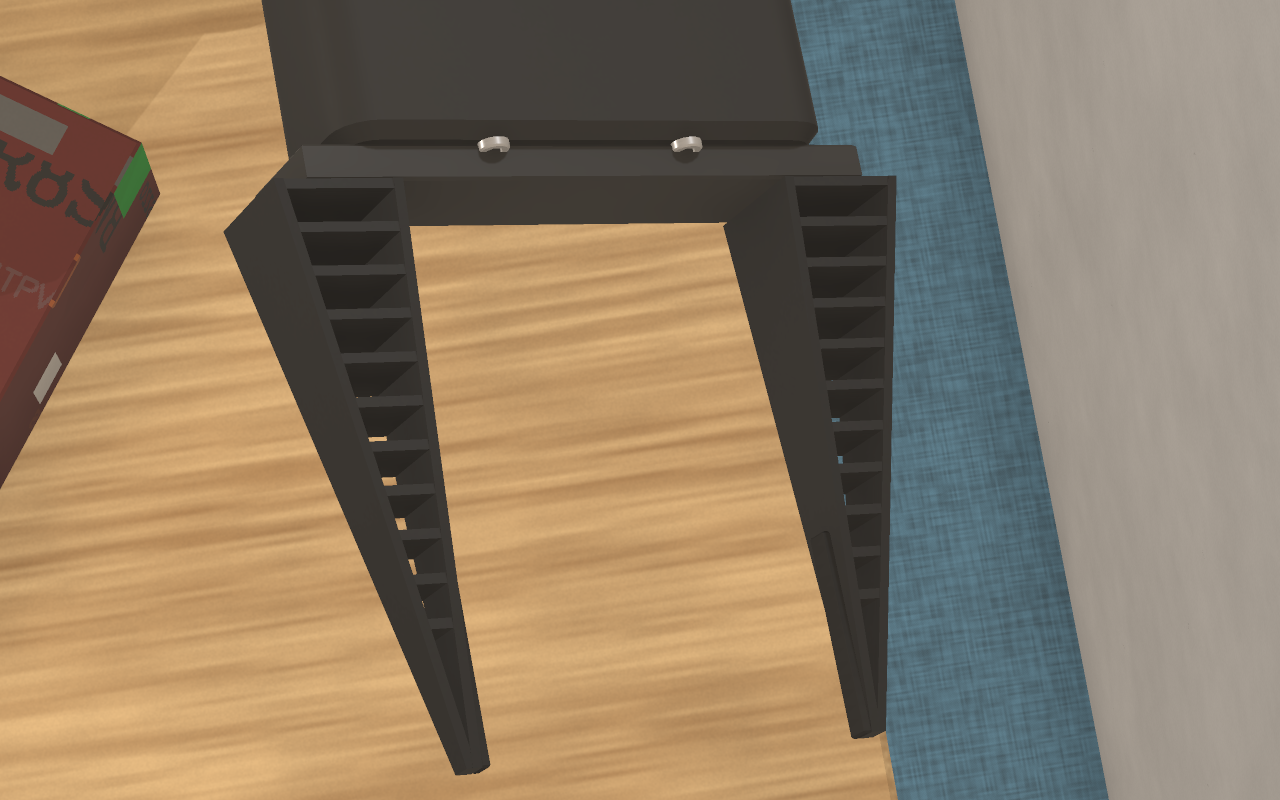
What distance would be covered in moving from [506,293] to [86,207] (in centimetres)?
11.0

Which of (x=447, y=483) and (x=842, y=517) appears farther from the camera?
(x=447, y=483)

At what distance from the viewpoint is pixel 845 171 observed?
0.582 m

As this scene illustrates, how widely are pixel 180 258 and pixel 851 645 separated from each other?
38.5 centimetres

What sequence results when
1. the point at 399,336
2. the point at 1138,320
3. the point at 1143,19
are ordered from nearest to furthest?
the point at 399,336 < the point at 1143,19 < the point at 1138,320

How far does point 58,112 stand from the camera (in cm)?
87.2

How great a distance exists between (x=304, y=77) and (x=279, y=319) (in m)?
0.039

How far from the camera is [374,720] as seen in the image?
34.66 inches

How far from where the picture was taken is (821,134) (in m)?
1.593

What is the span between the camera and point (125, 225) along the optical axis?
2.927 feet

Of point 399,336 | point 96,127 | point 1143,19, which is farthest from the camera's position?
point 1143,19

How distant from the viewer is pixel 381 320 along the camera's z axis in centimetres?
53.7

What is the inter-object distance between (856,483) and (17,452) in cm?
36.9

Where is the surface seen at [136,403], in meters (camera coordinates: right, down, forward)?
(-0.126, 0.001, 0.899)

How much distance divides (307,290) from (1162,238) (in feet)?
2.460

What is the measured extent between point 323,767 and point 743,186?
1.111 ft

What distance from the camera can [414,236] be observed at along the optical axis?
2.988 ft

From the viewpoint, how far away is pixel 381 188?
0.541 meters

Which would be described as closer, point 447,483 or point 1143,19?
point 447,483

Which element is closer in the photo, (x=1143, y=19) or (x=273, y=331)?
(x=273, y=331)

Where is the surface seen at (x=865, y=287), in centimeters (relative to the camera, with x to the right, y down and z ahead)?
(3.7, -1.8, 58.5)

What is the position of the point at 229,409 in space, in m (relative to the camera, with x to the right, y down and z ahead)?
(-0.103, 0.002, 0.899)

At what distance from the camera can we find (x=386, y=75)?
54.5 centimetres
